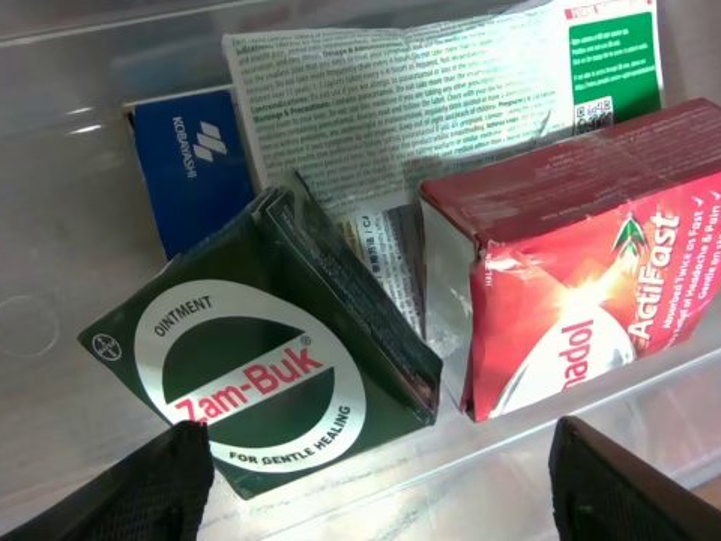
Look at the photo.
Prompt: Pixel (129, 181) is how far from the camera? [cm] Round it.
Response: 17 cm

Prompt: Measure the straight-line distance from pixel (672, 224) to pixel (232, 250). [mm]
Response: 101 mm

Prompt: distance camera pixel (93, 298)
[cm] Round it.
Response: 17 cm

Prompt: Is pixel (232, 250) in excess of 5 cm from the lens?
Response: yes

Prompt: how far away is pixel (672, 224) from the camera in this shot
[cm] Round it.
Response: 11 cm

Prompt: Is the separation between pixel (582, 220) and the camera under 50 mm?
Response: no

